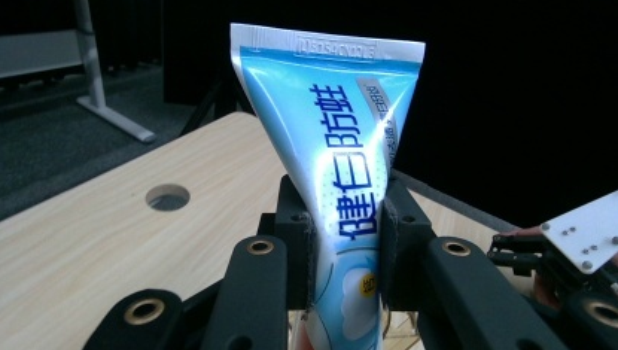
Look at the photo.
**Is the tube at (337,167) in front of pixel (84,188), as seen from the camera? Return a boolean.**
True

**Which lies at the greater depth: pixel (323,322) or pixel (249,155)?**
Pixel (249,155) is further away.

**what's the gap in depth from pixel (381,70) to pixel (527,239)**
I'd say 24.5 centimeters.

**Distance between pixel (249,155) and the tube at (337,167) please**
42.0 centimeters

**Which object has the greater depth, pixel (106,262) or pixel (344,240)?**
I'd go with pixel (106,262).

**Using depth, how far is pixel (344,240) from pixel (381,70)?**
Roughly 5.5 centimeters.

